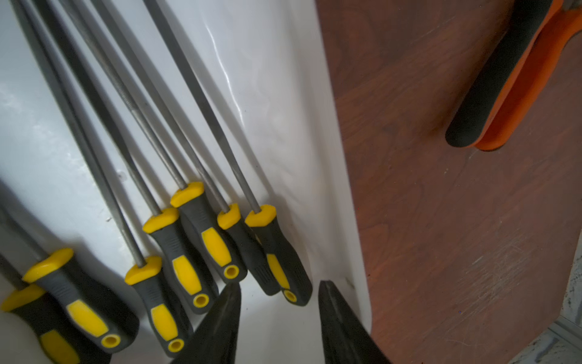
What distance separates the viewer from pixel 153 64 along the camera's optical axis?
8.7cm

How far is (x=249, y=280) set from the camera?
13.7 centimetres

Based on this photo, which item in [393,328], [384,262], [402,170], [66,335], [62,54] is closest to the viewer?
[62,54]

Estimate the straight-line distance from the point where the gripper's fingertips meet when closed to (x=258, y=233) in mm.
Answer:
33

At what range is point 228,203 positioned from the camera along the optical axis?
0.118m

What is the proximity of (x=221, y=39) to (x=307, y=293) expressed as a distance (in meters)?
0.133

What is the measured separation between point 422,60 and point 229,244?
0.521 feet

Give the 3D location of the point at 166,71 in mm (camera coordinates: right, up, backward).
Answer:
(-51, 44, -90)

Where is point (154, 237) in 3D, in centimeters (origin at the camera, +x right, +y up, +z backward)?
(-6.4, -2.7, -10.1)

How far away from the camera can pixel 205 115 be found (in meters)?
0.100

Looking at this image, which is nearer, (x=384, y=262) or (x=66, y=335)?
(x=66, y=335)

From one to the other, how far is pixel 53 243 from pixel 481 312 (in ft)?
1.561

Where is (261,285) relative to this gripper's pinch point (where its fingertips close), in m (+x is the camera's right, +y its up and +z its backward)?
(-0.014, -0.010, -0.031)

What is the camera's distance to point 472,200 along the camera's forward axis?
0.653 ft

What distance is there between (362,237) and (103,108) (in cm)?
17.8

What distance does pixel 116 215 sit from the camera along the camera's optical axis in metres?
0.098

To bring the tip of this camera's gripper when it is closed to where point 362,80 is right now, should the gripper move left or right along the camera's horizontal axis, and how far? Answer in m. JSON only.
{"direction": "right", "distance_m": 0.047}

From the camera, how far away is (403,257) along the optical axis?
0.195m

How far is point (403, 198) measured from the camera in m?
0.167

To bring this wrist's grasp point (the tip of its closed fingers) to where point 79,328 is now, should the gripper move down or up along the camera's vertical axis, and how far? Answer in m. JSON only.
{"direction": "down", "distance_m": 0.019}

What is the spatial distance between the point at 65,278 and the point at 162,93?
92 mm

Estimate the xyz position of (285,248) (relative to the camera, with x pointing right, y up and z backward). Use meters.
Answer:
(0.001, -0.037, -0.117)

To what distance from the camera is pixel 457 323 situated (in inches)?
11.24

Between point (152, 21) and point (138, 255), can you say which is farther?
point (138, 255)

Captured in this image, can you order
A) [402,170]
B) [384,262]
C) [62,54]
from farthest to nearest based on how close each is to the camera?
[384,262], [402,170], [62,54]

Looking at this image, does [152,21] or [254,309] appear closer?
[152,21]

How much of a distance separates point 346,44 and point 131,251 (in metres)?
0.153
